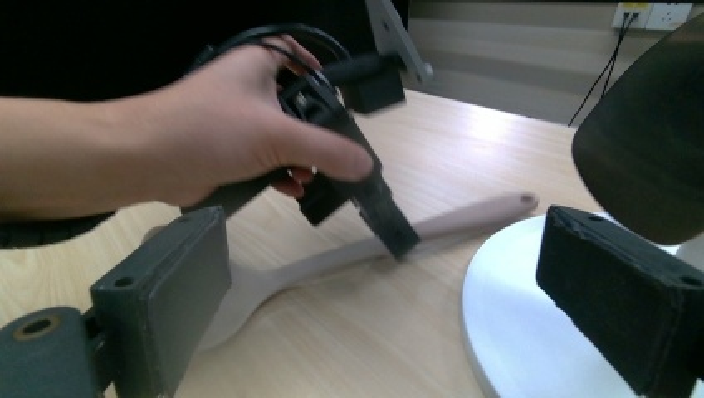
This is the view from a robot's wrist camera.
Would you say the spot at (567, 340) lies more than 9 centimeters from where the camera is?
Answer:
Yes.
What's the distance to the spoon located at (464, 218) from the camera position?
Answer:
Approximately 28.5 centimeters.
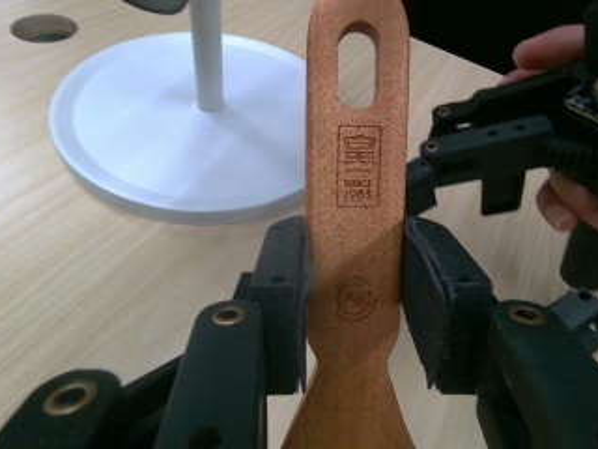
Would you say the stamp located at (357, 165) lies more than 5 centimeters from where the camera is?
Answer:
Yes.
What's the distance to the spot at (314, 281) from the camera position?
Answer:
Approximately 8.9 centimeters.
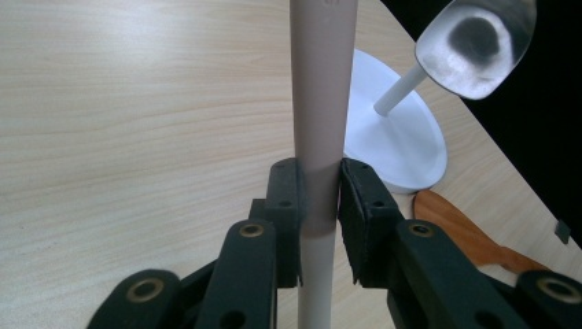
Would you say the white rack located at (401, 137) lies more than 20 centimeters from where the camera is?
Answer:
Yes.
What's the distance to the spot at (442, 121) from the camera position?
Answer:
Approximately 42.4 centimeters.
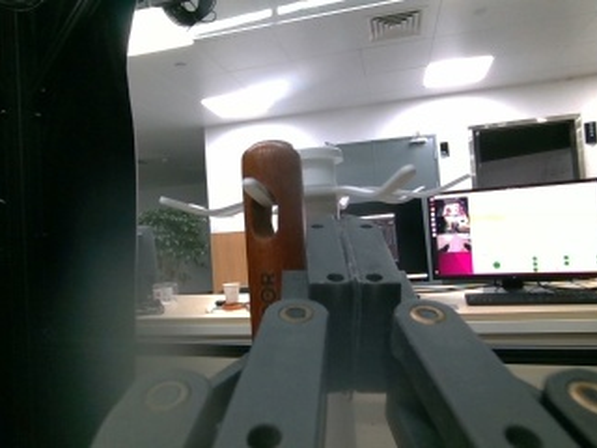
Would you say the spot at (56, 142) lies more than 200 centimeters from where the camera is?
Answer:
No.
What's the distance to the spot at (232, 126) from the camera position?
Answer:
Approximately 468.1 centimeters.
